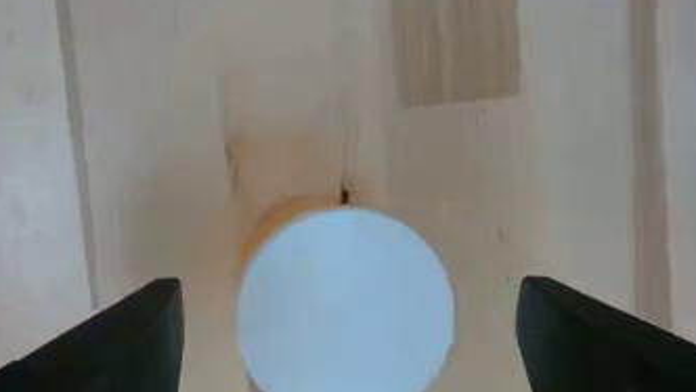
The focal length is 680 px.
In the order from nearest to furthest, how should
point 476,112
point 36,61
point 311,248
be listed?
point 311,248 → point 36,61 → point 476,112

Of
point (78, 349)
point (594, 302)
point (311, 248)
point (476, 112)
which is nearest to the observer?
point (78, 349)

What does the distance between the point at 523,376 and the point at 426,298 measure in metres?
0.092

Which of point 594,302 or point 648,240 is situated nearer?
point 594,302

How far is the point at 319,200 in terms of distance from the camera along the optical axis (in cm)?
20.2

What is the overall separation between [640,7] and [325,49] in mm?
96

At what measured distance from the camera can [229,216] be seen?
0.198 metres

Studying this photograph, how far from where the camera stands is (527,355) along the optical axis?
0.348 feet

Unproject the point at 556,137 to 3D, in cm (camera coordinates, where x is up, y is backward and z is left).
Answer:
(1.8, -21.1, -6.3)

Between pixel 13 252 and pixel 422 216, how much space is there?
0.396 feet

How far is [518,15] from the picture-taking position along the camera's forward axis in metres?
0.205

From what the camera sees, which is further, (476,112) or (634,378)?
(476,112)

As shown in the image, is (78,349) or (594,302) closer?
(78,349)

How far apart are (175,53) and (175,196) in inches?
1.62

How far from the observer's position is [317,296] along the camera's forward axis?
13.7 centimetres

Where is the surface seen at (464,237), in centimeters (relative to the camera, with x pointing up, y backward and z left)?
(-1.3, -20.9, -3.5)

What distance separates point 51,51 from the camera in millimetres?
186

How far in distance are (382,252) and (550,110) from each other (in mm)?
97

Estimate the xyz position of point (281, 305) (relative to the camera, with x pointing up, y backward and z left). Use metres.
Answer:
(-0.022, -0.136, 0.014)

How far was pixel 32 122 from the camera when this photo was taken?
187 millimetres

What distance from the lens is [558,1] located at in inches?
8.14

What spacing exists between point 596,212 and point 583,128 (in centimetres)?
2.6

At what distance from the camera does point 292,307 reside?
13.7 centimetres
